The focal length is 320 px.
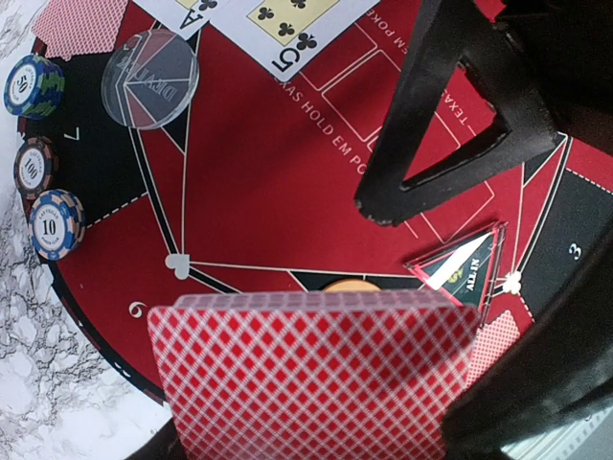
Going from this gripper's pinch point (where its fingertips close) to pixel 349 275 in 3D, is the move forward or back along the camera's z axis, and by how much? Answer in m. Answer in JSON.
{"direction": "forward", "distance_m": 0.086}

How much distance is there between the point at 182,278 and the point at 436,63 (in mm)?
164

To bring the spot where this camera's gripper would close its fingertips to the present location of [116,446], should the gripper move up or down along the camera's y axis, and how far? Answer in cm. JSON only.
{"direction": "down", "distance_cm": 12.2}

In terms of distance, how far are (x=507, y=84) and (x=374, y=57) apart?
0.325 ft

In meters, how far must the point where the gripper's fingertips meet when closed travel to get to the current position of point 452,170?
0.086

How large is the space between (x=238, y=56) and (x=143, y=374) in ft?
0.681

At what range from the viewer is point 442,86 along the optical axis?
3.21 inches

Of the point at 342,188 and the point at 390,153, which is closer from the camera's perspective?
the point at 390,153

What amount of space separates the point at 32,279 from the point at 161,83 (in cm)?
16.9

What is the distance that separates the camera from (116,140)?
0.530 feet

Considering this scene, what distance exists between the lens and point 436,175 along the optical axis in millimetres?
96

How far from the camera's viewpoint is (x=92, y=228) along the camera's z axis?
16.8 centimetres

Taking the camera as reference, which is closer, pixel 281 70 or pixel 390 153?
pixel 390 153

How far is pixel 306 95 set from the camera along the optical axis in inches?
6.42

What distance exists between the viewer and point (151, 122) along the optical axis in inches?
6.07

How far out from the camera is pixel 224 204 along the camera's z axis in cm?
17.0

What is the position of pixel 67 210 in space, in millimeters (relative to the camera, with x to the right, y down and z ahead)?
(-141, -15, 150)

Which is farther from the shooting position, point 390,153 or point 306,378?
point 390,153

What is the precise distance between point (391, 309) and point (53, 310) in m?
0.239

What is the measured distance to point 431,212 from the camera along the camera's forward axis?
0.175m

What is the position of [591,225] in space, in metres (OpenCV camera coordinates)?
(0.211, -0.008, 0.182)

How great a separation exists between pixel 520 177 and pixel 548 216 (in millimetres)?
36

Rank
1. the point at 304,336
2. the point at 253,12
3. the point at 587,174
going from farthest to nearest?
1. the point at 587,174
2. the point at 253,12
3. the point at 304,336

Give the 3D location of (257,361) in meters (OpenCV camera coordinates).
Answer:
(-0.010, 0.023, 0.056)

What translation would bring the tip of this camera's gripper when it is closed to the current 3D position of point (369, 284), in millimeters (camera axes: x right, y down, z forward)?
(30, -27, 83)

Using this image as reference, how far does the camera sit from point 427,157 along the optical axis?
0.170 meters

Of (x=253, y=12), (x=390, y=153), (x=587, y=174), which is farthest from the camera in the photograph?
(x=587, y=174)
